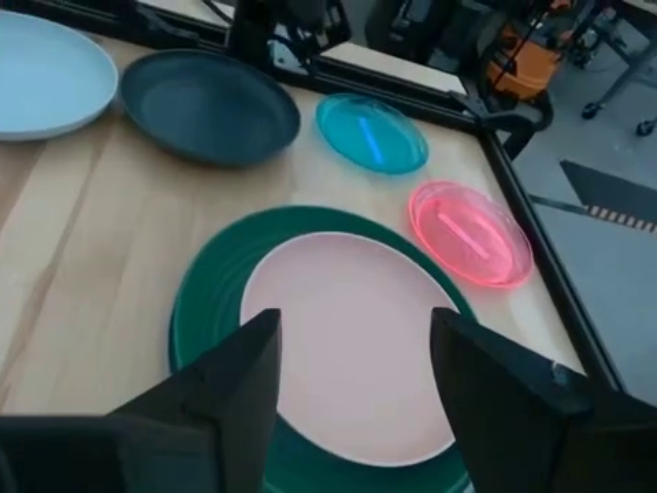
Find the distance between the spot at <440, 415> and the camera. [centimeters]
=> 34.4 centimeters.
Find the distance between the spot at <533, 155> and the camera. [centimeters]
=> 280.7 centimeters.
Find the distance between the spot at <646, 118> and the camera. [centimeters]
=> 392.1 centimeters.
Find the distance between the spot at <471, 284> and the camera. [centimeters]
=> 47.1 centimeters.
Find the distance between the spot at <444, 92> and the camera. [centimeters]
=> 71.4 centimeters.
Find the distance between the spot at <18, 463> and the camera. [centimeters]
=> 3.4 centimeters.
